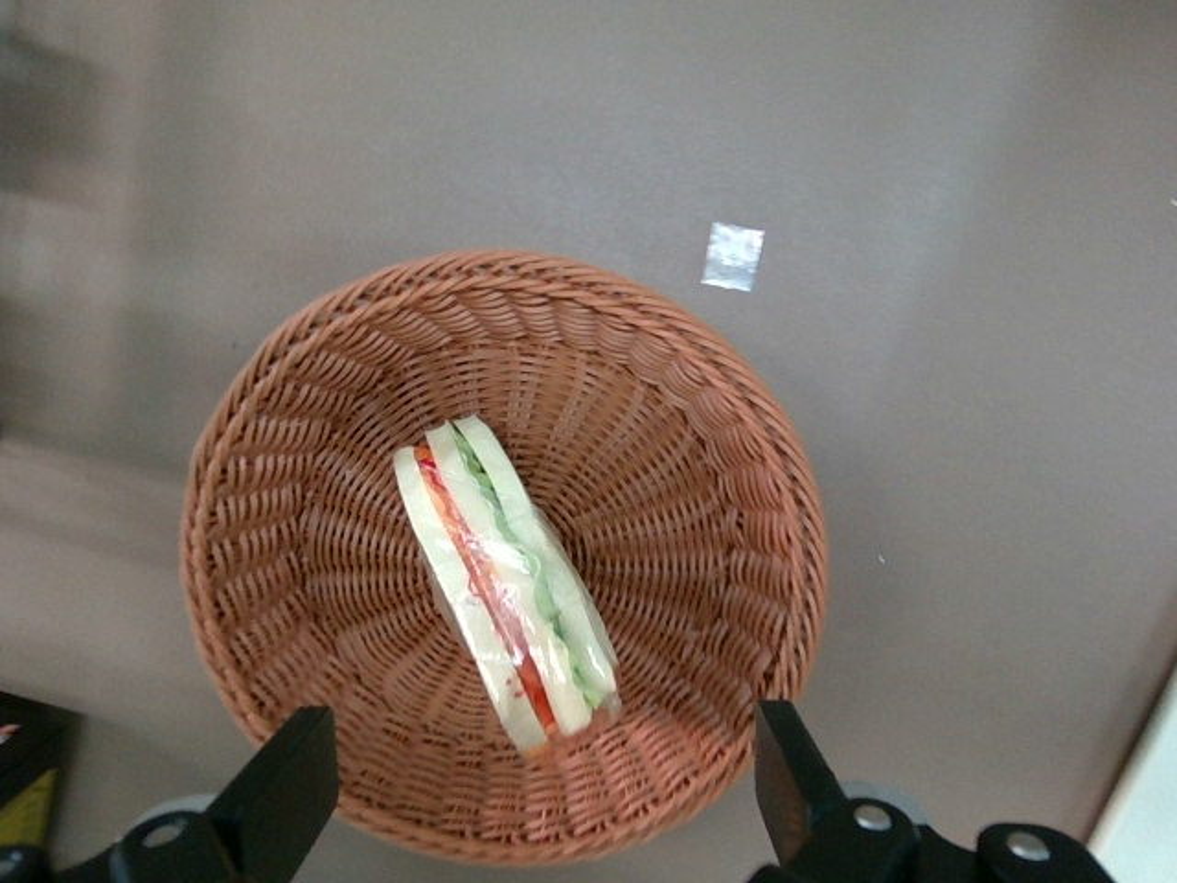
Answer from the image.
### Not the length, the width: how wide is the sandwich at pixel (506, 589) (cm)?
4.9

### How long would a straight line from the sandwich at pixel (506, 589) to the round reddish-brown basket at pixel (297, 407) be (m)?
0.132

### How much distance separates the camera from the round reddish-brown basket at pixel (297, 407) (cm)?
32.3

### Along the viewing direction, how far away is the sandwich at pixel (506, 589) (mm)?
280

